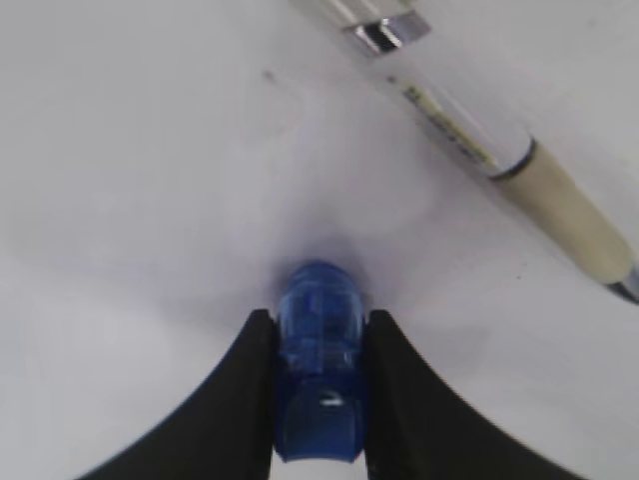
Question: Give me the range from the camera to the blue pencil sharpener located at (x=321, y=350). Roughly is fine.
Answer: approximately 4 inches

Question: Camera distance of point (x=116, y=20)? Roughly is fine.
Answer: approximately 4 inches

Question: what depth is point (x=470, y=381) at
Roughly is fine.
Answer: approximately 6 inches

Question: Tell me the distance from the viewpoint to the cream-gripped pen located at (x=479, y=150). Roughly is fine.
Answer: approximately 4 inches

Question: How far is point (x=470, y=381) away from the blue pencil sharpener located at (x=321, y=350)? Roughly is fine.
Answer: approximately 3 inches

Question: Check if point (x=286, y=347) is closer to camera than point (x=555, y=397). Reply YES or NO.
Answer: YES

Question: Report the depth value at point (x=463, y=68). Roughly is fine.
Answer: approximately 4 inches

